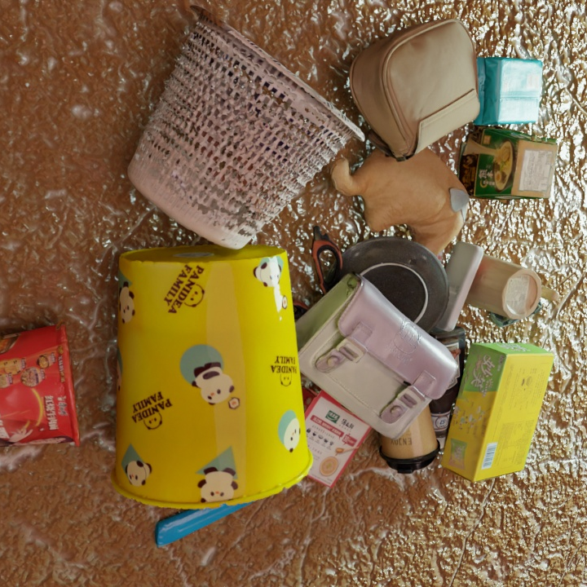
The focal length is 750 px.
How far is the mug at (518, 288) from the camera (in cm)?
114.8
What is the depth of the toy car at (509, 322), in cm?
121.2
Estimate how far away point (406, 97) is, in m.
0.921
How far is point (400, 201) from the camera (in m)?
0.971
